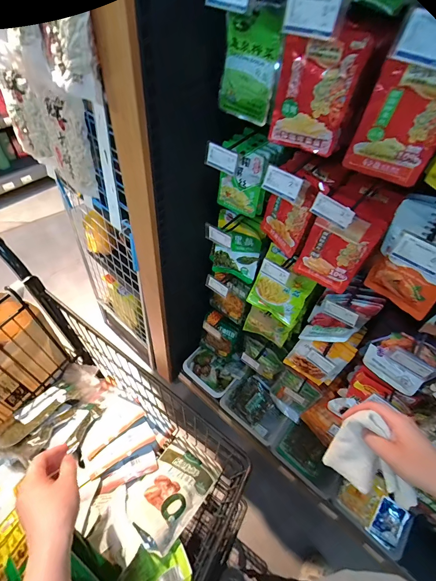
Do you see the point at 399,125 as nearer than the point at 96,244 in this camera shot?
Yes

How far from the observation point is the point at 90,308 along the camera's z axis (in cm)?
201.7

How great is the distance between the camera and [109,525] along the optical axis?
48.1 cm

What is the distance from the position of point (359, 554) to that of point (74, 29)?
69.63 inches

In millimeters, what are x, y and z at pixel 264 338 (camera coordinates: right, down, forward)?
(166, 171, 1063)

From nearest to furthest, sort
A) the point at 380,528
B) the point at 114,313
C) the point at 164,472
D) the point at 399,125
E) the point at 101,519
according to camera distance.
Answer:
the point at 399,125 → the point at 101,519 → the point at 164,472 → the point at 380,528 → the point at 114,313

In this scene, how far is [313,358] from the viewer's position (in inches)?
30.29

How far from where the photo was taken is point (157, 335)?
1.15 metres

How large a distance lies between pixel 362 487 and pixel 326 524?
1.10m

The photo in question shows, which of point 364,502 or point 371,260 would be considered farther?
point 364,502

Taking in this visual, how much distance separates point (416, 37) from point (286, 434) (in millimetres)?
1254

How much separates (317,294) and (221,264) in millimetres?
302

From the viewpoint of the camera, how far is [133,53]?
43.1 centimetres

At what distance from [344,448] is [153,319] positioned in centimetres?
77.8

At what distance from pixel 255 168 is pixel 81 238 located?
32.37 inches

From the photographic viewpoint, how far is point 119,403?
650 millimetres

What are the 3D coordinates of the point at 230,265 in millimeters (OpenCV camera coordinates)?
(37, -77, 906)

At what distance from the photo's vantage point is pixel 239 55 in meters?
0.51

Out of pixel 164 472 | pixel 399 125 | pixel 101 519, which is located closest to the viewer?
pixel 399 125

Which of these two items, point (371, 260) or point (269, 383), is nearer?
point (371, 260)

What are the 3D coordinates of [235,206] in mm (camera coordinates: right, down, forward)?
(44, -210, 746)

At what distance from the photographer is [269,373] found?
120.0 centimetres

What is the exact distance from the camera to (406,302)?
0.59 m
